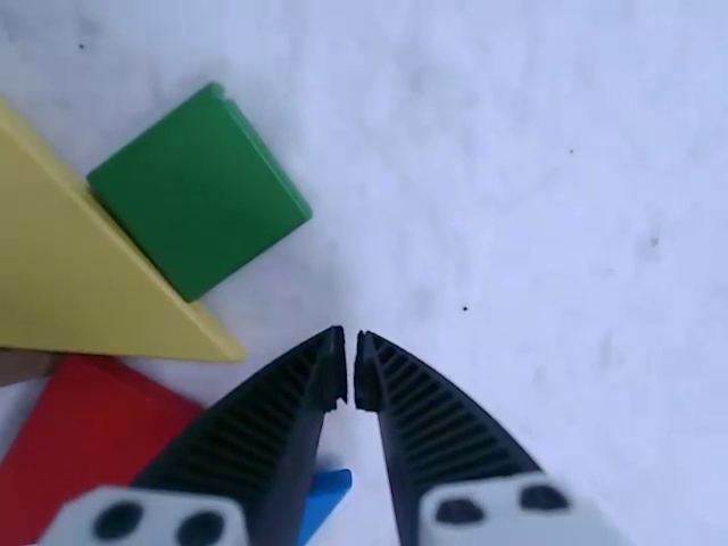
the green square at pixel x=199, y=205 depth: 11.4 cm
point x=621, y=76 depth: 12.1 cm
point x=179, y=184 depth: 11.3 cm
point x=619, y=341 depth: 13.6 cm
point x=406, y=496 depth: 8.3 cm
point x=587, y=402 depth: 14.0 cm
